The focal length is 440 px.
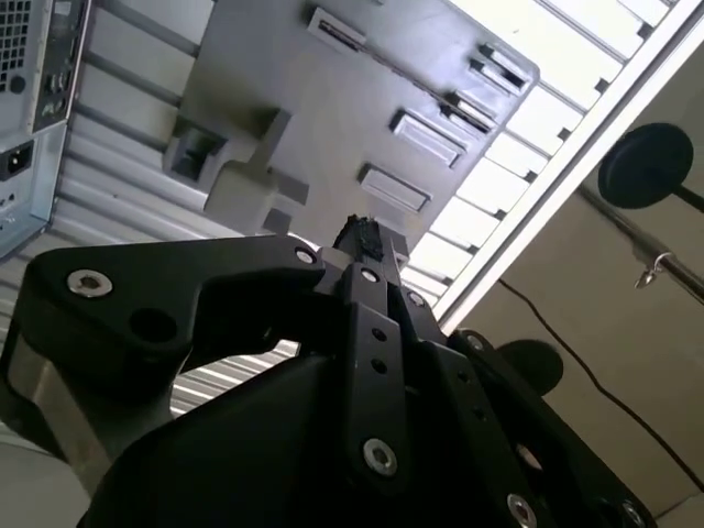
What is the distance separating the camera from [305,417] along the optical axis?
7.3cm

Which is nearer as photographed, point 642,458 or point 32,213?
point 32,213

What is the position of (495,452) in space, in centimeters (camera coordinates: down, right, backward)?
(3.2, 2.5, -7.3)

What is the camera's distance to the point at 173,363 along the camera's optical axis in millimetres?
67

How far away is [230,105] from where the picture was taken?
0.316 metres

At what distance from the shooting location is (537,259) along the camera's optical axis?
4.416ft

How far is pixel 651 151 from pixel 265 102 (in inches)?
46.98

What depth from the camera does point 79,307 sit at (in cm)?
6.4

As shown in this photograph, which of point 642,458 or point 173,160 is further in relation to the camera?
point 642,458

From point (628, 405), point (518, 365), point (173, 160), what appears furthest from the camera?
point (628, 405)

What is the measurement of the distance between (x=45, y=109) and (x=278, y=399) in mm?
306

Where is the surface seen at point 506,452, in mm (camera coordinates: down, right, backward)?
(33, 27, -75)

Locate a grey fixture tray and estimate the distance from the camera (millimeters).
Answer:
(274, 67), 302 millimeters

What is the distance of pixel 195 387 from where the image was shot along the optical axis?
0.482 metres

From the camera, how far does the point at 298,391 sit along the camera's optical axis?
78 mm

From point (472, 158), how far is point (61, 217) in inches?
13.59

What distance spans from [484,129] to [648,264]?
326 mm

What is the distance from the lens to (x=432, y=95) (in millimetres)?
310
